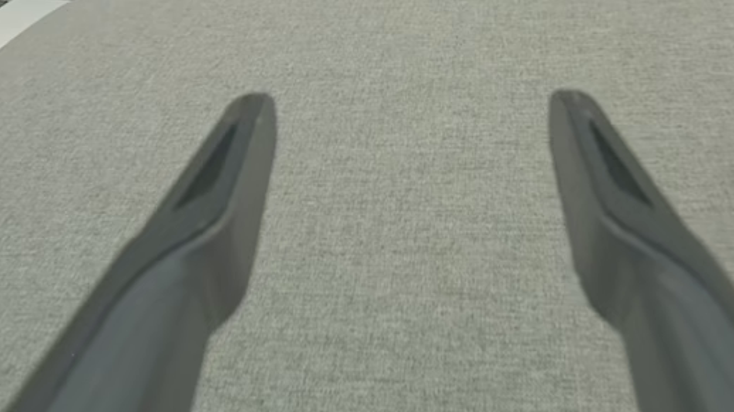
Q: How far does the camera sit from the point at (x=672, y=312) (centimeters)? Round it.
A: I'd estimate 7 centimeters.
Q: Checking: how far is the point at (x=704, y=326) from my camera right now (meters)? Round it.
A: It's roughly 0.07 meters from the lens.
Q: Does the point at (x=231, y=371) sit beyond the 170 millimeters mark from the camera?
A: yes
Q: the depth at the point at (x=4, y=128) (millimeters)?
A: It's roughly 354 millimeters from the lens.
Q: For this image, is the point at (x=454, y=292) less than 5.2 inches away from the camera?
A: no
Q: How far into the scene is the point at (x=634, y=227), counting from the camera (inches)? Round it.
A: Depth: 3 inches.
